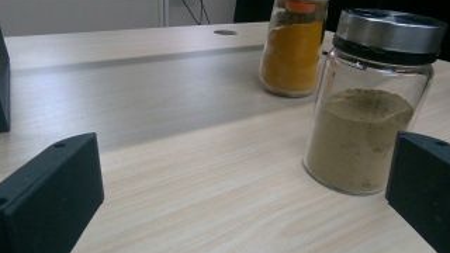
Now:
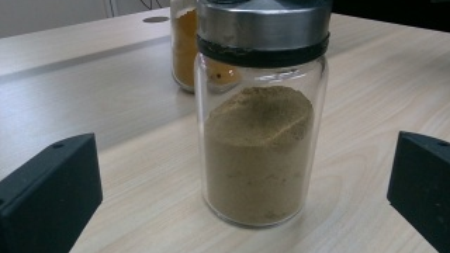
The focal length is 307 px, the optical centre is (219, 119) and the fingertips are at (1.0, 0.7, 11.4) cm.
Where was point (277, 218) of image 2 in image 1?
[370, 188]
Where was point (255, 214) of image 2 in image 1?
[354, 181]
